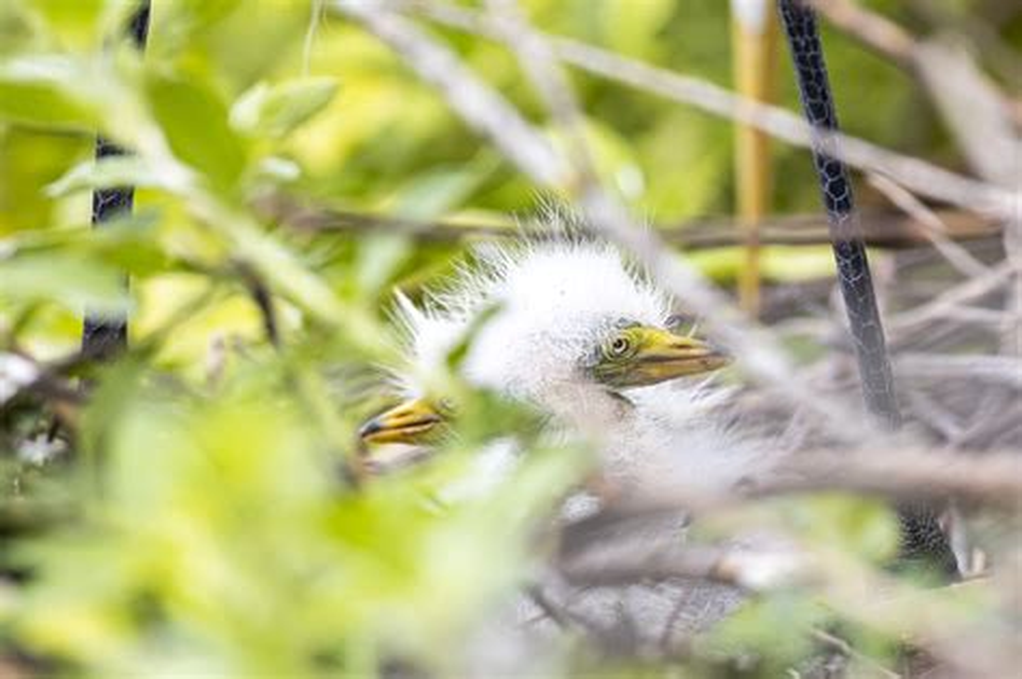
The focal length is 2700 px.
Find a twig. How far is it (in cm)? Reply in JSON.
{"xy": [678, 236], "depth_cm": 82.8}
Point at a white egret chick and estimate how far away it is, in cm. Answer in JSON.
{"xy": [576, 361], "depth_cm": 82.4}
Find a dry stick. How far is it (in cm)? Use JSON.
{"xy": [930, 227], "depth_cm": 83.5}
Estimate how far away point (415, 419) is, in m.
0.755
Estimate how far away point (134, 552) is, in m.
0.466
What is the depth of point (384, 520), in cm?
46.7
